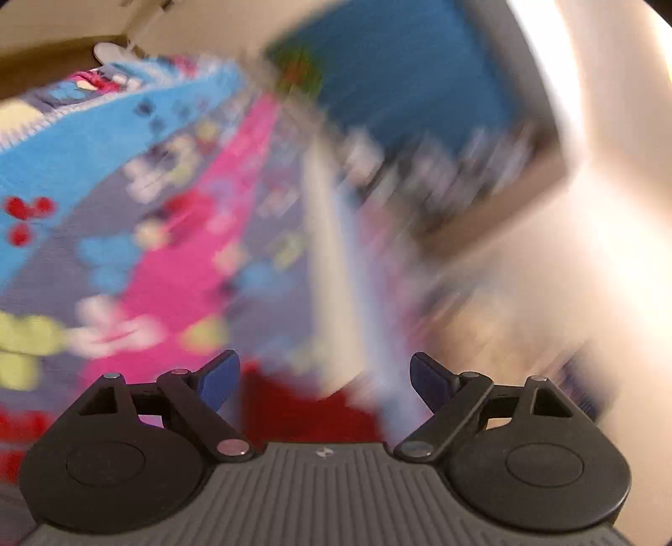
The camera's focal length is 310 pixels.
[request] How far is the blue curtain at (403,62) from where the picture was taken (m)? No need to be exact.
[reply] ~2.08 m
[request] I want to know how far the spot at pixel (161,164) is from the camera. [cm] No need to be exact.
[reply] ~37 cm
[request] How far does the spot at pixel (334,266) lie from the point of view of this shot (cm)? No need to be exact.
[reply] ~72 cm
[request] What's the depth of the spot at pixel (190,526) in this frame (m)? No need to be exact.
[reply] ~0.04 m
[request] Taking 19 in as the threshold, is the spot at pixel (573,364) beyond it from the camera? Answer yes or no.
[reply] yes
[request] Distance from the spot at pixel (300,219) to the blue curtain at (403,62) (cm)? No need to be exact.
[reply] ~226 cm
